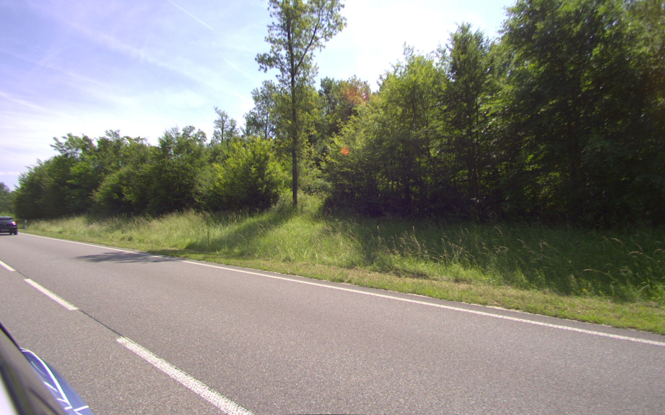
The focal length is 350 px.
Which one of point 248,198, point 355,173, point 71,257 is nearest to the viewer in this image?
point 71,257

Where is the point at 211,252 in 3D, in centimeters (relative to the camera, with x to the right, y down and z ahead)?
(-477, 184, 1424)

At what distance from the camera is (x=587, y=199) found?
10.4 m

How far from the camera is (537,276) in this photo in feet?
25.3

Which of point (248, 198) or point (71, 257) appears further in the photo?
point (248, 198)

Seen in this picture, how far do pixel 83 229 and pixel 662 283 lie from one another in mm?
34477

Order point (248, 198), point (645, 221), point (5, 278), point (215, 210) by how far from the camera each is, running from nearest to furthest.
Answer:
point (5, 278) → point (645, 221) → point (248, 198) → point (215, 210)

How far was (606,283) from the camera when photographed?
281 inches

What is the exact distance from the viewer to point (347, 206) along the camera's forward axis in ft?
57.8

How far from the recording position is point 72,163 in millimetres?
49992

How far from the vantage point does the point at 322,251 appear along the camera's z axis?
1232cm

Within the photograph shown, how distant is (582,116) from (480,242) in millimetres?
4787

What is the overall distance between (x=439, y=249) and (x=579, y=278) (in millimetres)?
3428

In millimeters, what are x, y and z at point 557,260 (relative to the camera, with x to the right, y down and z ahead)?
(5412, 1241, 8142)

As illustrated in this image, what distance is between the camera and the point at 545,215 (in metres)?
11.5

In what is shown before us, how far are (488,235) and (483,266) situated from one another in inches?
77.9

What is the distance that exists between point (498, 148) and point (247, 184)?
13880 millimetres

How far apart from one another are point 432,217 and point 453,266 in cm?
634

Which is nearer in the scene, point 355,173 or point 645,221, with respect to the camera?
point 645,221

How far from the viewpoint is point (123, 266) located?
10.2 meters

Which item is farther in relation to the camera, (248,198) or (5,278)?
(248,198)

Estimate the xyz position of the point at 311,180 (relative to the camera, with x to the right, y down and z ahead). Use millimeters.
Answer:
(-1001, -1638, 22085)

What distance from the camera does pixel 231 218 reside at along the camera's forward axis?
21.9m
